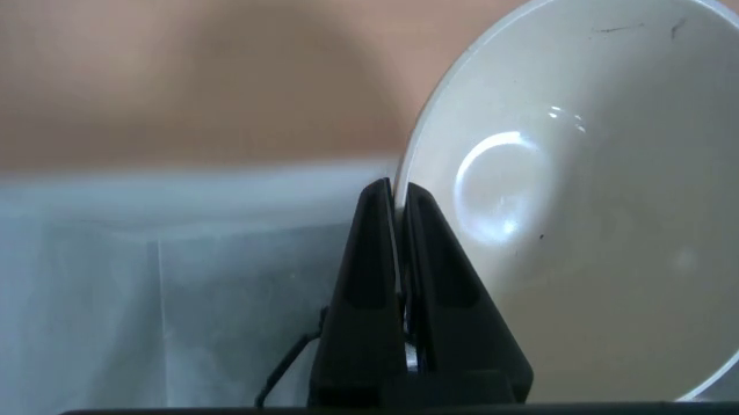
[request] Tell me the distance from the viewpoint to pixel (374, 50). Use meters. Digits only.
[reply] 0.287
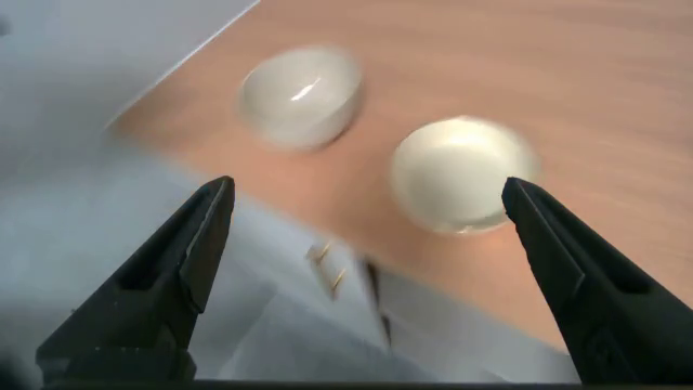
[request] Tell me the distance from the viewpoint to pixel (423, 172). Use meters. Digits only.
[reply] 0.396
